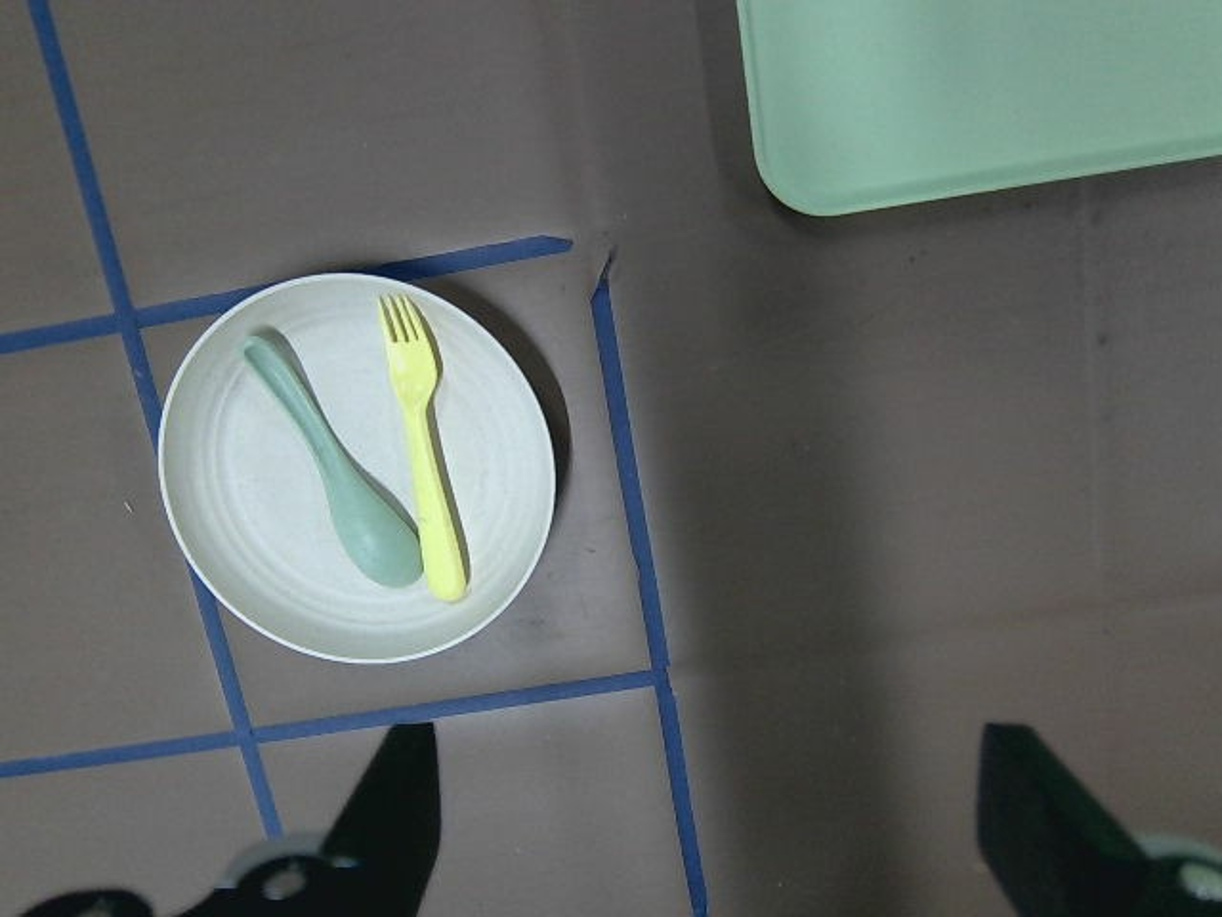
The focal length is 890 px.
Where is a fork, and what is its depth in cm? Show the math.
Position in the image: (409, 348)
Opposite edges: (401, 294), (452, 601)
Size in the image = sqrt((452 - 401)^2 + (601 - 294)^2) = 311 px
Physical size ≈ 16.2 cm
Distance from the camera = focal length * physical size / size in the image = 890 * 16.2 / 311 = 46.4 cm
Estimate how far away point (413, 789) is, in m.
0.121
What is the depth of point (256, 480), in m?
0.475
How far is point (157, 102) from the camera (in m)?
0.431
